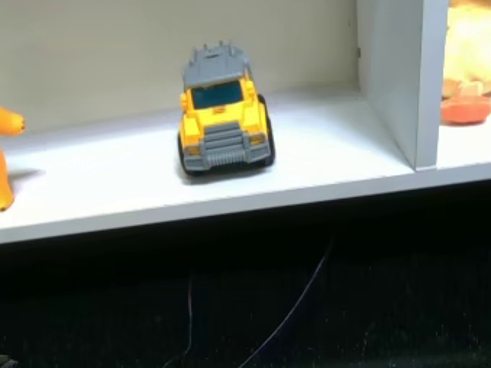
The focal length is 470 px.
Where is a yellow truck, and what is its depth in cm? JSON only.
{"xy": [225, 112], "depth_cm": 30.6}
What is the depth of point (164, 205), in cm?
30.2
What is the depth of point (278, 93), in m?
0.44
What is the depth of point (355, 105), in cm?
38.6
